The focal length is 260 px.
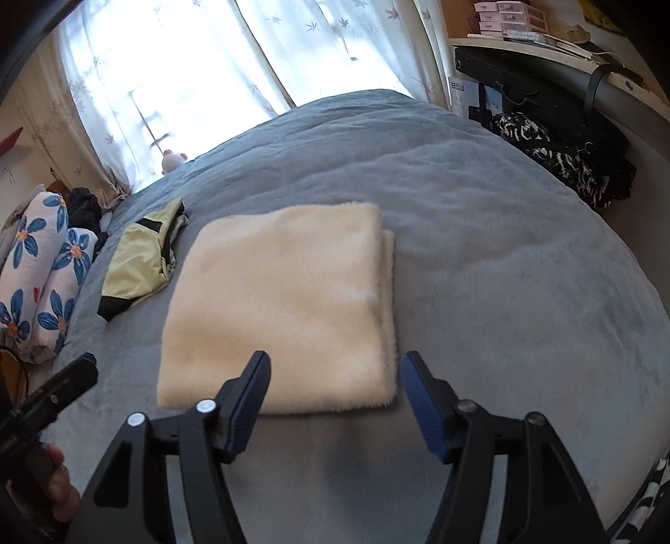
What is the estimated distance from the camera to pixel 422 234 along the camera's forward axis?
33.9 centimetres

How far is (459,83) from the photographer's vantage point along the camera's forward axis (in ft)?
2.65

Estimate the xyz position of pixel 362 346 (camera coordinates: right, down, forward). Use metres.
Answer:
(0.022, 0.049, 0.213)

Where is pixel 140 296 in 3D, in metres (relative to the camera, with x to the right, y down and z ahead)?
(-0.423, 0.017, 0.437)

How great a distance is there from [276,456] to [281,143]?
0.81 metres

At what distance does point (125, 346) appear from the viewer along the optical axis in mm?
361

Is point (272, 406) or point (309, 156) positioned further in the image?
point (309, 156)

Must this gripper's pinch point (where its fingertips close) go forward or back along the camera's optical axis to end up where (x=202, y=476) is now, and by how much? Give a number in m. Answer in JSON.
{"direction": "back", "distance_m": 0.085}

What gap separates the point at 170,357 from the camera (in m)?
0.24

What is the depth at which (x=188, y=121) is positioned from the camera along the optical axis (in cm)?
97.2

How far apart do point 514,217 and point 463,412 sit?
1.188ft

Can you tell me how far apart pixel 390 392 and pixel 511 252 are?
9.52 inches

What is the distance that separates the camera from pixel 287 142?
0.70m

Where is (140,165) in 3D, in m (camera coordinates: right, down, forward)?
(-1.142, -0.716, 1.046)

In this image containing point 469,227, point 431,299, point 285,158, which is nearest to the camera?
point 431,299

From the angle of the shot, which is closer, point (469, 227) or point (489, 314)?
point (489, 314)

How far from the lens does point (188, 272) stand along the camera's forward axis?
311 mm

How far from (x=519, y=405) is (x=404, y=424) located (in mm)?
110

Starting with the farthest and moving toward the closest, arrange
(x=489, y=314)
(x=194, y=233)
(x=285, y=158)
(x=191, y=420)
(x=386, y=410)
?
1. (x=285, y=158)
2. (x=194, y=233)
3. (x=489, y=314)
4. (x=386, y=410)
5. (x=191, y=420)

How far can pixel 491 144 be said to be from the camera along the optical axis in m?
0.44

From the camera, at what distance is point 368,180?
1.498 feet

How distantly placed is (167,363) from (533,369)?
15.32 inches

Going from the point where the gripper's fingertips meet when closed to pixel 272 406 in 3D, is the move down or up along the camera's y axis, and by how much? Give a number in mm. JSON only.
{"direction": "down", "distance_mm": 71}

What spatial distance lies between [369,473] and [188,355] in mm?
216

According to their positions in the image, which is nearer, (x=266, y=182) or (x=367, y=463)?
(x=367, y=463)

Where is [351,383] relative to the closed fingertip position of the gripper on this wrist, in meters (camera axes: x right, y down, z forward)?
(0.011, 0.040, 0.070)

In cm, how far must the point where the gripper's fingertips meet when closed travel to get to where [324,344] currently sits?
9.4
